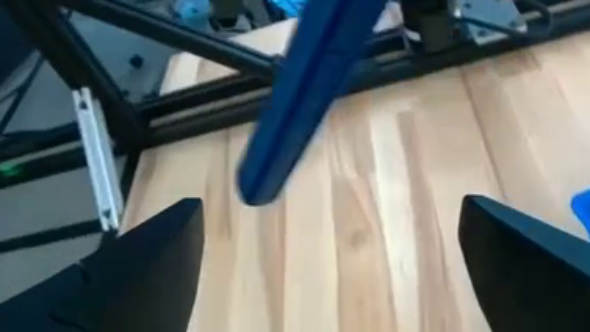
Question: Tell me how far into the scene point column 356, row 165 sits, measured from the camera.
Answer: Around 478 mm.

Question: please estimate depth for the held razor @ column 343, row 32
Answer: Around 79 mm.

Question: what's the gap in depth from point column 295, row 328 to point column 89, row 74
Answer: Around 128 mm.

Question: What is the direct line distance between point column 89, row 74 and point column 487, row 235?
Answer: Around 504 mm.

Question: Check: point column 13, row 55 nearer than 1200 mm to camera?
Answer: No.

